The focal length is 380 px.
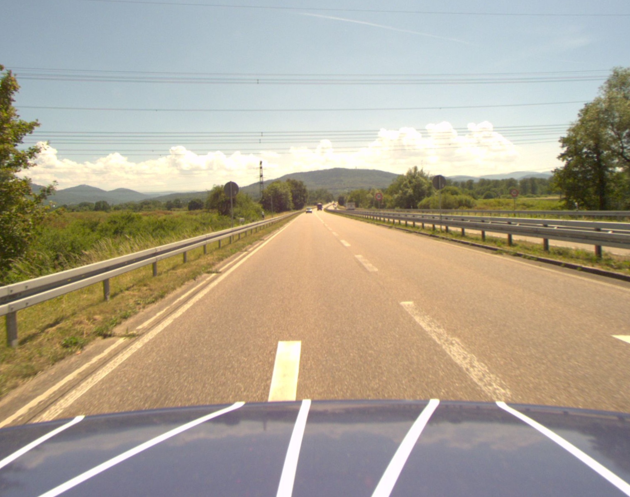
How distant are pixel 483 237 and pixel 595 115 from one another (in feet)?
97.0

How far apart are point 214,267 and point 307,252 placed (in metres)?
3.24

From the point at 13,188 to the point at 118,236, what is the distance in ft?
102

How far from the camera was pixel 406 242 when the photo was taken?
578 inches

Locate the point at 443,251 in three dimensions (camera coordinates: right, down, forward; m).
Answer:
(4.00, 0.05, 11.89)

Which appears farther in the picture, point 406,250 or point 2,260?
point 406,250

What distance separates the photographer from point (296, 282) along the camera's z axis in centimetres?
853

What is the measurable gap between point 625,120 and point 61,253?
42.8 metres

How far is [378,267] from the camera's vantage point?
935 cm

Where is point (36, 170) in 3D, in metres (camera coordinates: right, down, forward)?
(-7.37, -2.07, 9.66)

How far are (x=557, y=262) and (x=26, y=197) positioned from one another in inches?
520

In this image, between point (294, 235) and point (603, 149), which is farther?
point (603, 149)

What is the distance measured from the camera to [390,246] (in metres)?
13.5

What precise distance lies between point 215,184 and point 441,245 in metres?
31.5

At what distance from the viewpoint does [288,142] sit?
49.7 metres

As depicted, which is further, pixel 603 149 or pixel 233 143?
pixel 233 143

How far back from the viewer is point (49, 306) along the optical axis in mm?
4784

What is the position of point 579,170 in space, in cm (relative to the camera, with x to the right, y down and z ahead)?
(2831, -842, 4049)

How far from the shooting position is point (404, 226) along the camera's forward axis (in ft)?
76.9

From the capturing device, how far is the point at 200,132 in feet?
140

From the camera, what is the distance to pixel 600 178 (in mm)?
37668

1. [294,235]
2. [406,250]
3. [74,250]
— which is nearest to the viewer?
[406,250]

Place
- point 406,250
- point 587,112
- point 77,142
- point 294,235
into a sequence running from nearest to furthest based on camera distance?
point 406,250 < point 294,235 < point 587,112 < point 77,142
